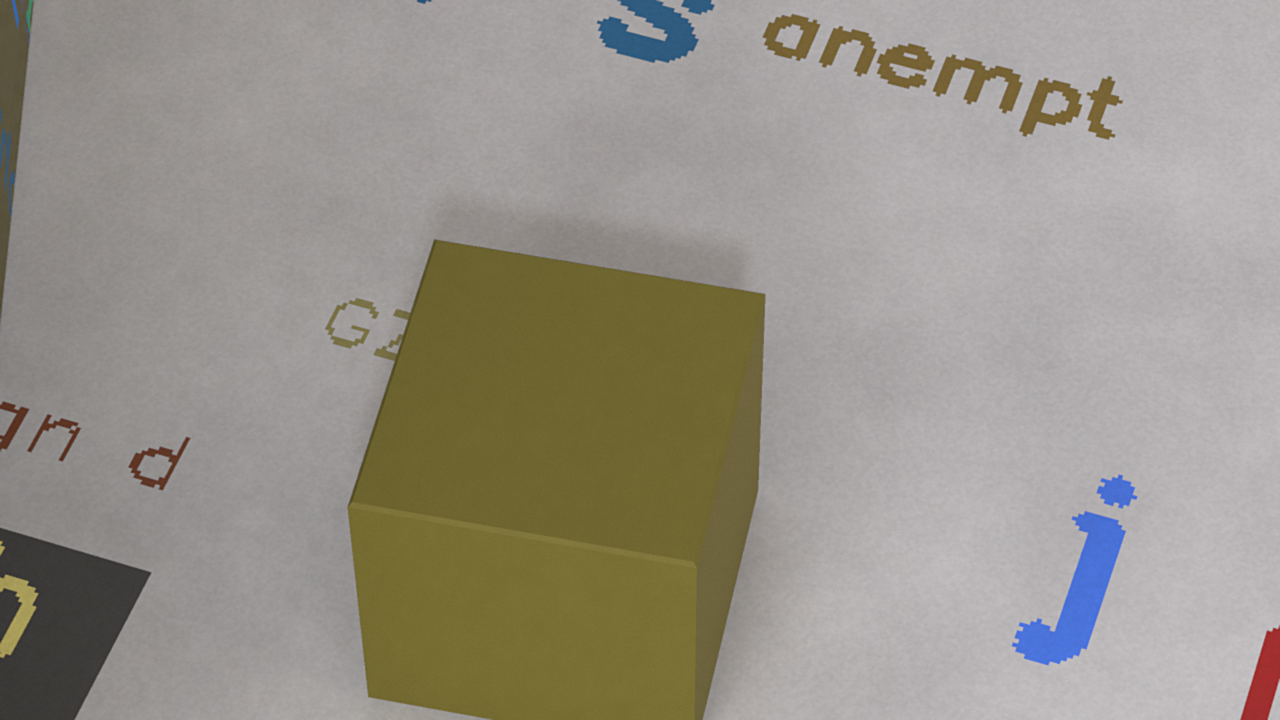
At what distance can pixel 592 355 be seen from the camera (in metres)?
0.479

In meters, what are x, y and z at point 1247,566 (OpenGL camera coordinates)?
(0.082, -0.028, -0.512)

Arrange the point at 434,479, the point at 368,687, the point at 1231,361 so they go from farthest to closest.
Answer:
the point at 1231,361 → the point at 368,687 → the point at 434,479

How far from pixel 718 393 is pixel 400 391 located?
40 mm

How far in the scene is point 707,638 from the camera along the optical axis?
486 millimetres

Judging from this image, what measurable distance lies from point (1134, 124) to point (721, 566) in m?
0.115

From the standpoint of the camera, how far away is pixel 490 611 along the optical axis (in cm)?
47.7

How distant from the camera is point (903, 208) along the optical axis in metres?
0.552

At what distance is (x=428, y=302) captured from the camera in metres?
0.485

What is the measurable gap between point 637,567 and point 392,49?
13.6 cm

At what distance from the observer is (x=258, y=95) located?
56.6cm

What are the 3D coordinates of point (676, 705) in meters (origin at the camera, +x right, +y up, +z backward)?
(0.005, -0.044, -0.485)

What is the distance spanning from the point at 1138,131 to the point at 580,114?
0.083 m

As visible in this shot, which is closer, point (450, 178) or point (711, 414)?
point (711, 414)

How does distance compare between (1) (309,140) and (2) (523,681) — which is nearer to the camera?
(2) (523,681)

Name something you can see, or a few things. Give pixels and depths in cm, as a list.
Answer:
- cube (557,490): 46.6 cm

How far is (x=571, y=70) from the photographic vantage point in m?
0.568

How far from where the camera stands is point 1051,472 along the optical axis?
1.713 ft
